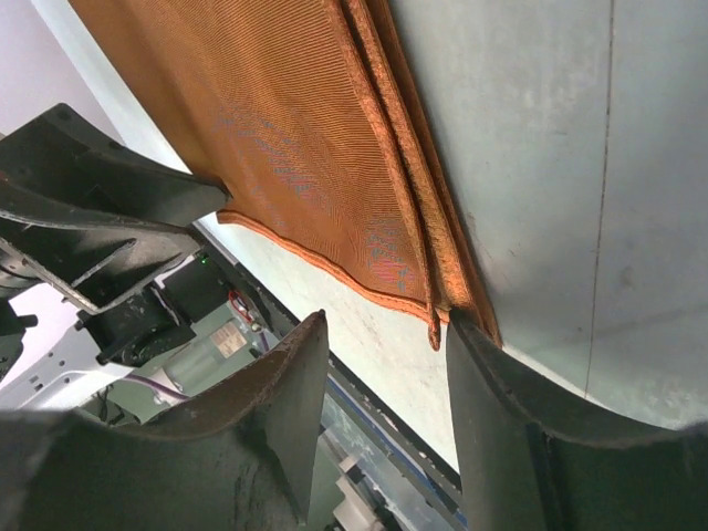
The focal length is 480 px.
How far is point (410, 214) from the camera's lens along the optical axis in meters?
0.122

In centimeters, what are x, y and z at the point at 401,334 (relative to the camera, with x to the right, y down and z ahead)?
(2.1, 3.1, 21.0)

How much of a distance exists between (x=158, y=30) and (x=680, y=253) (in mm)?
219

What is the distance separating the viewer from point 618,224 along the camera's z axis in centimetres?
7.8

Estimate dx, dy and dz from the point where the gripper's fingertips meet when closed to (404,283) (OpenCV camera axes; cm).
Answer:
(0.6, -1.1, 0.6)

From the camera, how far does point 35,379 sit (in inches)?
19.57

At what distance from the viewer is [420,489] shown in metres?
0.410

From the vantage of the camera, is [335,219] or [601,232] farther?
[335,219]

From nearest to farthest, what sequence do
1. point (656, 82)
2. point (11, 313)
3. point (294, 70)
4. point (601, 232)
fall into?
point (656, 82)
point (601, 232)
point (294, 70)
point (11, 313)

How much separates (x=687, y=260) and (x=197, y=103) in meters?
0.218

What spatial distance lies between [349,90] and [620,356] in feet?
0.288

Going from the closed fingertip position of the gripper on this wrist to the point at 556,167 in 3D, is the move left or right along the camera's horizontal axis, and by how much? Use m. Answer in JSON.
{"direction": "right", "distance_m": 0.025}

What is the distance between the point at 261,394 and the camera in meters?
0.085

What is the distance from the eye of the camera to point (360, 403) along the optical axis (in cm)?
40.8

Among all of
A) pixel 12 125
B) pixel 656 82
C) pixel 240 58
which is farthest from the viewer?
pixel 12 125

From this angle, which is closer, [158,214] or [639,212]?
[639,212]

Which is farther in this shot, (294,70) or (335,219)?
(335,219)

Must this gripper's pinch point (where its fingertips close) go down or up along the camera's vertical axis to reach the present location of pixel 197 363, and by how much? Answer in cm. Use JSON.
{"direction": "down", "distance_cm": 16.8}

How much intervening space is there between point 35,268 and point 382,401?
231mm

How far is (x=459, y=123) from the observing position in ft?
0.311

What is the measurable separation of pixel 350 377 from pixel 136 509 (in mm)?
345

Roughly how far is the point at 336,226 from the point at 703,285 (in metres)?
0.126

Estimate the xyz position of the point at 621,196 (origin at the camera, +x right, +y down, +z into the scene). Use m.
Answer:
(0.044, -0.011, 0.075)

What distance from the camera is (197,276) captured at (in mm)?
550

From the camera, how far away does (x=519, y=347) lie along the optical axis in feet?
0.433

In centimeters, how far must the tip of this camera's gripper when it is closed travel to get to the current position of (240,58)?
10.0

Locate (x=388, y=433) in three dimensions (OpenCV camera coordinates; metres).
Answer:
(0.029, 0.135, 0.384)
